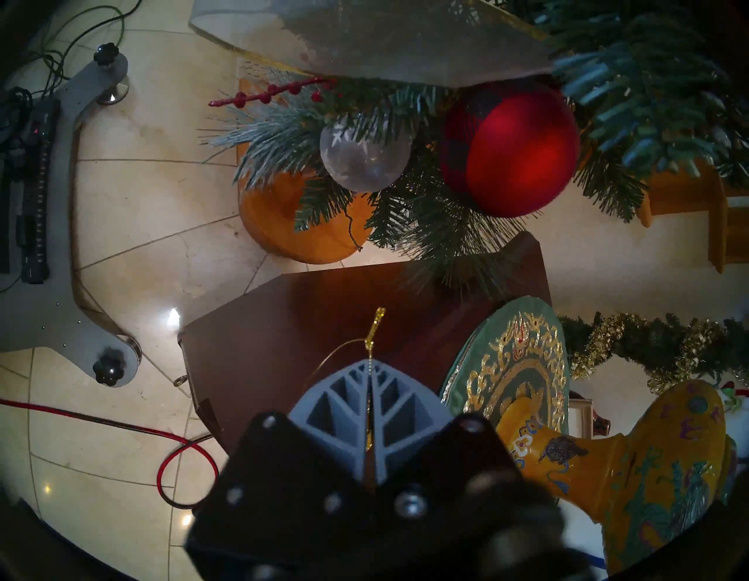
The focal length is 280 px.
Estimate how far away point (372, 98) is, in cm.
14.3
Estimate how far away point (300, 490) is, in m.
0.052
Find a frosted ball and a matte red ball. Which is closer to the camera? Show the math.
Frosted ball: at (364, 159), depth ≈ 22.5 cm
Matte red ball: at (514, 150), depth ≈ 13.0 cm
Compare the depths: 13.0 < 22.5
Closer: matte red ball
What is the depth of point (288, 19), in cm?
10.6
